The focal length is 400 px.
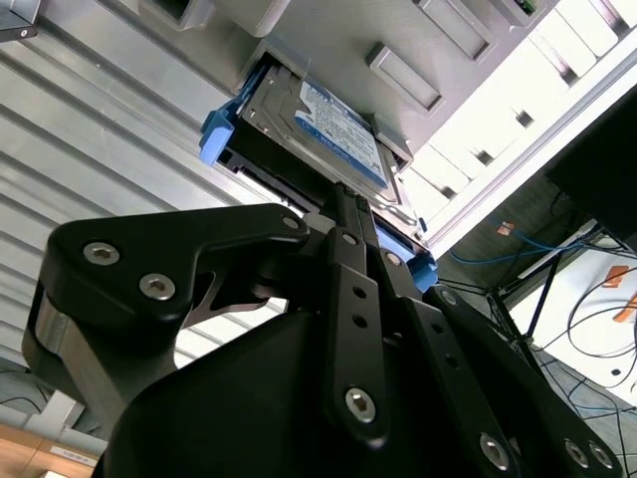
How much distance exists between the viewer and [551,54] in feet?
0.903

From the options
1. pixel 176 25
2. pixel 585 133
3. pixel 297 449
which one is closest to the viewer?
pixel 297 449

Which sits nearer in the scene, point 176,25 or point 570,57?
point 176,25

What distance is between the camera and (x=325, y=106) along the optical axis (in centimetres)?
23.7

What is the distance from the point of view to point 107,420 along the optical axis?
0.066 metres

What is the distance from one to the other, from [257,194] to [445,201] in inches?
6.39

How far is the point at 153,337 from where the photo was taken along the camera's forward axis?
0.231 ft

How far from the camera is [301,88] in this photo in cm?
23.1

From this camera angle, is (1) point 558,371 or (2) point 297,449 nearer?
(2) point 297,449

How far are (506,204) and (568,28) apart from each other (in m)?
1.078

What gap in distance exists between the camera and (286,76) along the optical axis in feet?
0.750

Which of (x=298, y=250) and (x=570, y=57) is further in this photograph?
(x=570, y=57)

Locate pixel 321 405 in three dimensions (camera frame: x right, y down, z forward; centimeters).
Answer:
(0.1, 2.7, 6.3)

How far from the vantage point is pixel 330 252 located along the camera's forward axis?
4.29 inches

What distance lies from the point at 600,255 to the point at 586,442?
1395 mm

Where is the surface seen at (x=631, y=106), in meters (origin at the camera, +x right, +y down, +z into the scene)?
(0.837, -0.349, 1.039)

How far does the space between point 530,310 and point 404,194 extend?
1.308m

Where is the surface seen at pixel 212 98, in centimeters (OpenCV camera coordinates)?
(-7.9, -10.4, 29.4)

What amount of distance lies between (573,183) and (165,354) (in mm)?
1278

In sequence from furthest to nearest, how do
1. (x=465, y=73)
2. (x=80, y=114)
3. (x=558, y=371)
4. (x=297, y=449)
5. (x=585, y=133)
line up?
(x=558, y=371)
(x=585, y=133)
(x=80, y=114)
(x=465, y=73)
(x=297, y=449)

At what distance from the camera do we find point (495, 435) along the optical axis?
6.9cm

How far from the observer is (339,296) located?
0.289 feet

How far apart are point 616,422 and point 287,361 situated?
90.78 inches
